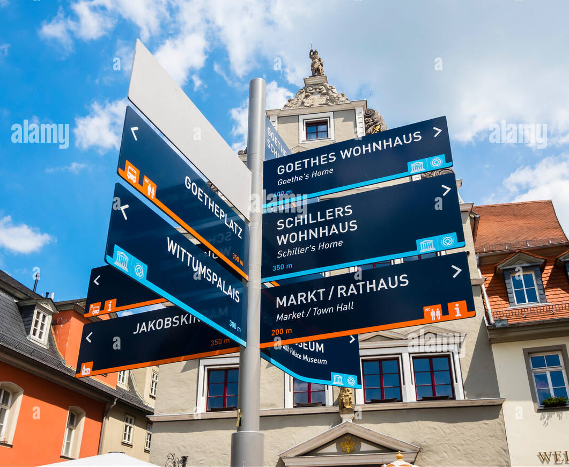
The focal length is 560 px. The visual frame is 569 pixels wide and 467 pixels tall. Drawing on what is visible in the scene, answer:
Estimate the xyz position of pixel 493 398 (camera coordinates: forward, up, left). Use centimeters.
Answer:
(1293, -380, -482)

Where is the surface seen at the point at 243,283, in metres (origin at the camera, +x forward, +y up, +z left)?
(4.05, -0.36, 0.30)

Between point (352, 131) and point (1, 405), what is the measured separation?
12996 millimetres

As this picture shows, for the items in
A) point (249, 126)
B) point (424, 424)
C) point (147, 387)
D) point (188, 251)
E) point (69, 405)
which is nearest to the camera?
point (188, 251)

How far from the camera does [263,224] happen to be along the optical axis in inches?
180

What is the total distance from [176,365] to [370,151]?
11.6 meters

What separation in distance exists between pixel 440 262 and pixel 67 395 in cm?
1768

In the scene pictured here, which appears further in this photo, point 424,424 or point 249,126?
point 424,424

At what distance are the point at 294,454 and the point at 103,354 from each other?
9.15 meters

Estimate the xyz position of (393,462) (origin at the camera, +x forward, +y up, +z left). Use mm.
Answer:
(11325, -4627, -2207)

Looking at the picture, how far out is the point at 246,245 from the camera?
421 cm

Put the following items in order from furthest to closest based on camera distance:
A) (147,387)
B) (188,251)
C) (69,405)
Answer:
1. (147,387)
2. (69,405)
3. (188,251)

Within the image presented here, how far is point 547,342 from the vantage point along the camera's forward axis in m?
13.9

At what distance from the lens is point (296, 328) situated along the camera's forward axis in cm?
409

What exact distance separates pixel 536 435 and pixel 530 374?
1.45 meters

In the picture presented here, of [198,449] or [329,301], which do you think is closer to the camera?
[329,301]

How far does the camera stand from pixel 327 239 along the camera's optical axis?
437 cm

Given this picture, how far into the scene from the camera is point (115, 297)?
4.79 meters

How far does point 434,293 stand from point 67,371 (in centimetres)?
1705

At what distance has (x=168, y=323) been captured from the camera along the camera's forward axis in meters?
4.61

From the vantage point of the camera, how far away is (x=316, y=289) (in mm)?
4288

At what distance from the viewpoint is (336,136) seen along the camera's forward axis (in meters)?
17.2

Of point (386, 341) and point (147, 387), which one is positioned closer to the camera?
point (386, 341)
